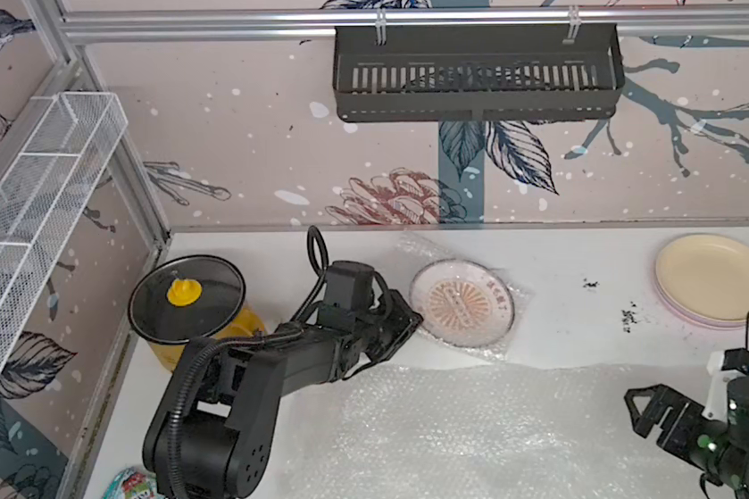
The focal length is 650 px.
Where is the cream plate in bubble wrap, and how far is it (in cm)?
(706, 275), 113.8 cm
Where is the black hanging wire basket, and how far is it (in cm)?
(572, 71), 95.8 cm
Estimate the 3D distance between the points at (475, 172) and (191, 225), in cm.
56.1
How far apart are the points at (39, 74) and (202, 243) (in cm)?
39.7
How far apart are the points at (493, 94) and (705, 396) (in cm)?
58.8
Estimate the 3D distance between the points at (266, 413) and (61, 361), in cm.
58.9
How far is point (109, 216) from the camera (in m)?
1.120
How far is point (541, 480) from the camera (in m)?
0.893
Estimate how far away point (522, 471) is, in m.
0.906
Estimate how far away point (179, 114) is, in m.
1.092
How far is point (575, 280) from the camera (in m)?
1.150
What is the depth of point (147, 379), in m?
1.019
